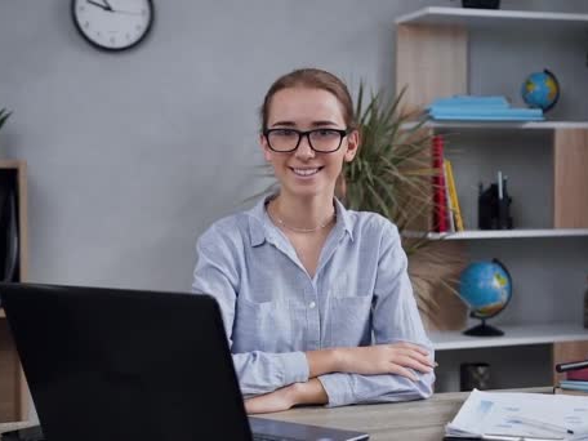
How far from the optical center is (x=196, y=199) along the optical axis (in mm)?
3464

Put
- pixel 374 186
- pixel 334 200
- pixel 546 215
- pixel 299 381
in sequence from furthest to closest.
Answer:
pixel 546 215, pixel 374 186, pixel 334 200, pixel 299 381

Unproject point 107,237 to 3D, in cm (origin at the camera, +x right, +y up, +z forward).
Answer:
(-65, -6, 338)

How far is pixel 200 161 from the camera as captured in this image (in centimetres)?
346

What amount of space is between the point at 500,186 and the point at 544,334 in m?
0.58

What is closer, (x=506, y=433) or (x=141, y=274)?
(x=506, y=433)

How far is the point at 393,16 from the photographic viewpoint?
367 cm

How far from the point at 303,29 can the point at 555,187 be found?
1105mm

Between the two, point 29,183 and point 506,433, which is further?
point 29,183

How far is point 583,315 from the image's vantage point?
3.87 metres

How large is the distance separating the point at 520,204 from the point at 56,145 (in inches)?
71.6

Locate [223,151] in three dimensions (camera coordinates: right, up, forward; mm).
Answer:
(-253, 248, 3472)

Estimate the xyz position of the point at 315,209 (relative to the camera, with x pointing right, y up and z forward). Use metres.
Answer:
(0.05, 0.02, 2.05)

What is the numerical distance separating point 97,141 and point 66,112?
0.14 meters

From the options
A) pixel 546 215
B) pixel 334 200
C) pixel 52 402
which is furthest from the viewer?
pixel 546 215

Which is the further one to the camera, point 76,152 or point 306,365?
point 76,152

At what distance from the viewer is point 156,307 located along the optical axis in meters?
1.01

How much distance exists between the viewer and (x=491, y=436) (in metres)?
1.41

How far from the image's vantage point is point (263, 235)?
79.0 inches

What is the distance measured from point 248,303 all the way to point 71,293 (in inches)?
35.3

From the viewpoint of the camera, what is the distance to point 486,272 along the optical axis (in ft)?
11.4

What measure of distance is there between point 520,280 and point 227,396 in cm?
304

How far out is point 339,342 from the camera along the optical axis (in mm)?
1997
